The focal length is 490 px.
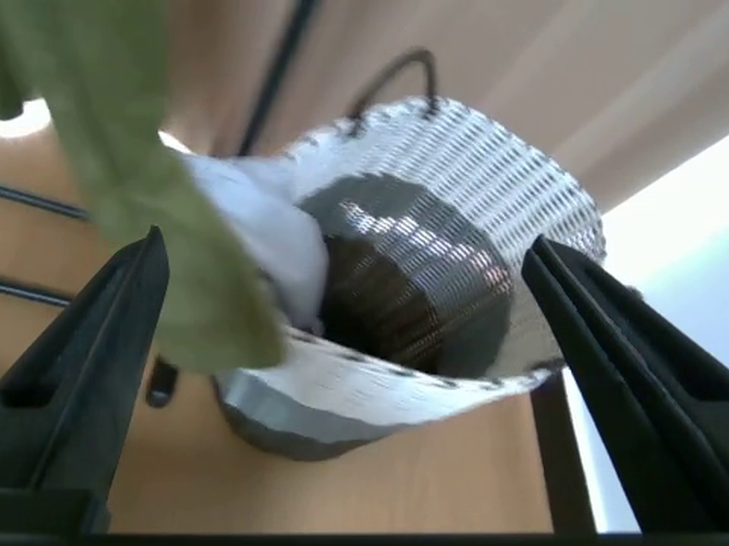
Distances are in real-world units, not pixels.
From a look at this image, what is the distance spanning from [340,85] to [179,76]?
0.276 meters

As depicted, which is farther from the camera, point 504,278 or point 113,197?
point 504,278

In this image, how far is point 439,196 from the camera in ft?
2.495

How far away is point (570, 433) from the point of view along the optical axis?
939mm

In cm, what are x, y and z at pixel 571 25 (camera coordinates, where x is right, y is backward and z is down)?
(31.0, -77.5, -37.4)

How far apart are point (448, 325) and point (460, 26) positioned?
464 millimetres

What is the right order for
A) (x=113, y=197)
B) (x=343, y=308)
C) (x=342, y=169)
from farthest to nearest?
(x=343, y=308) → (x=342, y=169) → (x=113, y=197)

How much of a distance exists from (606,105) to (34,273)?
958mm

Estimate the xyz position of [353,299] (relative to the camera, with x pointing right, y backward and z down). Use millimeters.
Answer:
(-20, -875, 47)

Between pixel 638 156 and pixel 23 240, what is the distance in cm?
106.3

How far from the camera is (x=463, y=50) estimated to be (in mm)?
808

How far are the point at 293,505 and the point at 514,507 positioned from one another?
1.388ft

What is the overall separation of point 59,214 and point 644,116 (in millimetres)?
981

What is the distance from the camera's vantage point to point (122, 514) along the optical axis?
614mm

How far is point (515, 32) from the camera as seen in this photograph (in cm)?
78.6

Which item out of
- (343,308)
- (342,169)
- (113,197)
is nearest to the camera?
(113,197)

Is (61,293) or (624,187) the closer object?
(61,293)

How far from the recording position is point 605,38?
2.597 ft

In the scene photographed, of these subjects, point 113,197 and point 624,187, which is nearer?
point 113,197

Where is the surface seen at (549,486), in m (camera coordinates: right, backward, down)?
(0.338, -0.943, 0.394)

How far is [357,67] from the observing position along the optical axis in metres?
0.824

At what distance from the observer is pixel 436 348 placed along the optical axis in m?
0.821

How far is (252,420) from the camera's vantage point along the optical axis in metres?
0.621
